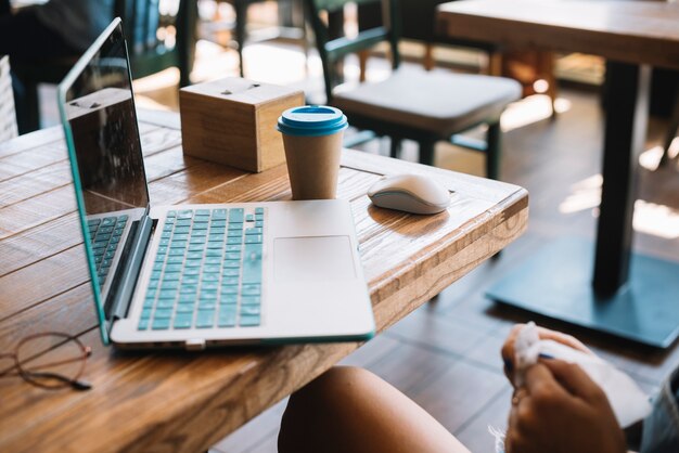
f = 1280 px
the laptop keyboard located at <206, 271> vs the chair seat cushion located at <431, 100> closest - the laptop keyboard
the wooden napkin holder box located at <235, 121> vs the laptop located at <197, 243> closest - the laptop
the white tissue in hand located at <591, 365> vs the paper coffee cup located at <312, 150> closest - the white tissue in hand
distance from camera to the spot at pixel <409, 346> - 257.0 centimetres
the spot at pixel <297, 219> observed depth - 147.1 centimetres
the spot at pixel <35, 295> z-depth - 135.4 centimetres
